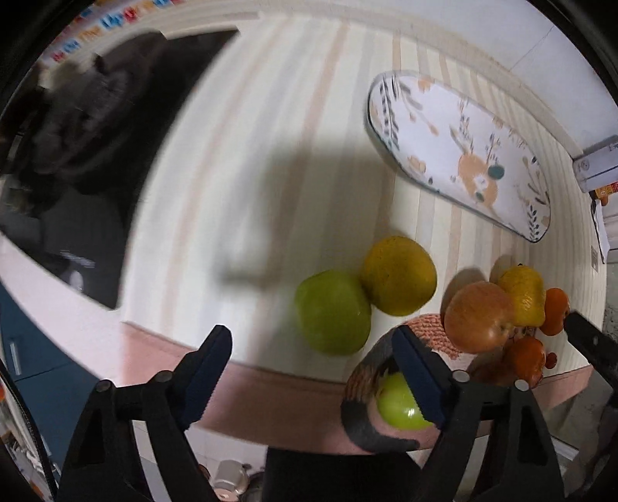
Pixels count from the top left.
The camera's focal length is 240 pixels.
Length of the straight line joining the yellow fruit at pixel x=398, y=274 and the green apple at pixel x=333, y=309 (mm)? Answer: My estimate is 47 mm.
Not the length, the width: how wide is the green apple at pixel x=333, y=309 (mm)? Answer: 50 mm or so.
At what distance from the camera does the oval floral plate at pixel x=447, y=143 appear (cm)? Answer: I'd say 20.1 cm.
